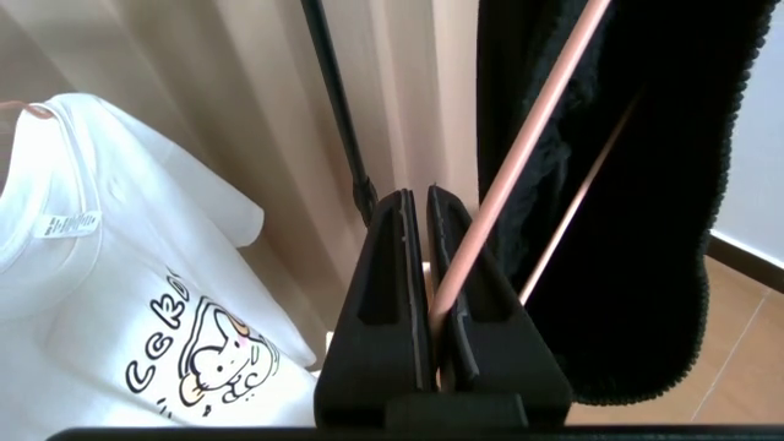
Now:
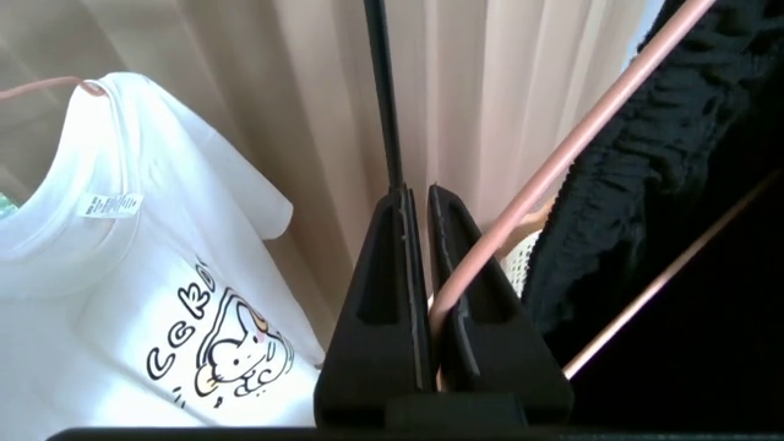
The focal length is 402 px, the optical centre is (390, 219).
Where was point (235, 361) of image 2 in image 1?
[219, 368]
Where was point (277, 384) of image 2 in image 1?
[265, 386]
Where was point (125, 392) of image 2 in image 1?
[107, 408]
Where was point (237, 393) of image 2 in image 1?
[225, 400]
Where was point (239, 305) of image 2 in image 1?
[216, 312]
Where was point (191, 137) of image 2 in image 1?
[150, 152]
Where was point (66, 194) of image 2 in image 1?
[21, 217]
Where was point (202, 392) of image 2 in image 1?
[189, 402]
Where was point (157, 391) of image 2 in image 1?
[141, 404]
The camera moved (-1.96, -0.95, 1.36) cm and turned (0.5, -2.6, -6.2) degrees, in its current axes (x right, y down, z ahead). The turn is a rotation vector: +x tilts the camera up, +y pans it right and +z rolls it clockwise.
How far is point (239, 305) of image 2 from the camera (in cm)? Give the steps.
In image 1: (216, 312)
Lens distortion: small
With the camera's turn undone = (216, 312) rotated by (-0.5, 2.6, 6.2) degrees = (228, 296)
Parallax in x = 228 − 239 = -11 px
Pixels from centre = 228 − 390 = -162 px
Depth = (focal length × move right − pixels from centre × move ahead) ÷ parallax = (402 × (-1.96) − (-162) × 1.36) ÷ (-11) = (-787.92 − (-220.32)) ÷ (-11) = -567.6 ÷ (-11) = 51.6 cm
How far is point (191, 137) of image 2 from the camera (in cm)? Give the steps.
In image 1: (150, 152)
Lens distortion: small
With the camera's turn undone = (150, 152) rotated by (-0.5, 2.6, 6.2) degrees = (183, 133)
Parallax in x = 183 − 191 = -8 px, too small to triangulate
Depth ≈ 50.0 cm
